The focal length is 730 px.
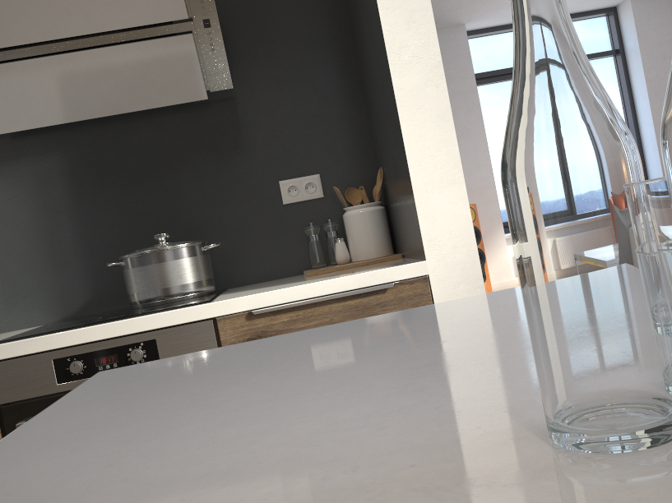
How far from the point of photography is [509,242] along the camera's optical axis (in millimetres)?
8266

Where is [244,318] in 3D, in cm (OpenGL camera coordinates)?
(-25, -18, -199)

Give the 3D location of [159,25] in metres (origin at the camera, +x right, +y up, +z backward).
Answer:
(-0.56, 0.72, -2.32)

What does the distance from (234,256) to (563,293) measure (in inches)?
90.9

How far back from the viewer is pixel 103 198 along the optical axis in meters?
2.55

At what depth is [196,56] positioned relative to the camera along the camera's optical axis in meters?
2.40

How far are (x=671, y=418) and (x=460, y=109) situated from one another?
26.3 feet

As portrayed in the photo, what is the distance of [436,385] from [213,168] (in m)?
2.15

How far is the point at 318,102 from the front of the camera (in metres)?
2.60

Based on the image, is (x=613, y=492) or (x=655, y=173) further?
(x=655, y=173)

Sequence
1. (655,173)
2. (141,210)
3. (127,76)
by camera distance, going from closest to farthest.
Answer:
(127,76), (141,210), (655,173)

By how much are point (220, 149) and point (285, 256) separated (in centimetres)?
44

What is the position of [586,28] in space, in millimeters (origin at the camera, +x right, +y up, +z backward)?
(3007, 2677, -8622)

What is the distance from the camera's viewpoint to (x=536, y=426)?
385mm

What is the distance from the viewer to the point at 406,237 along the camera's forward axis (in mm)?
2276

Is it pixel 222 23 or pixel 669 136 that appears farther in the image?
pixel 222 23

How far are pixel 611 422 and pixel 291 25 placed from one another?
8.05ft

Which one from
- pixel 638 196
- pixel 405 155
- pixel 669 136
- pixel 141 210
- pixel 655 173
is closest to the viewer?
pixel 669 136

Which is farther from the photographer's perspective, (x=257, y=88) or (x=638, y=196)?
(x=257, y=88)

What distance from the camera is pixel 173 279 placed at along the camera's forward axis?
89.6 inches

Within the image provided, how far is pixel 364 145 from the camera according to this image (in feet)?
8.58

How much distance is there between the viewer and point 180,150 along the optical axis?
2.57 m

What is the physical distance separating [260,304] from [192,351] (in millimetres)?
222
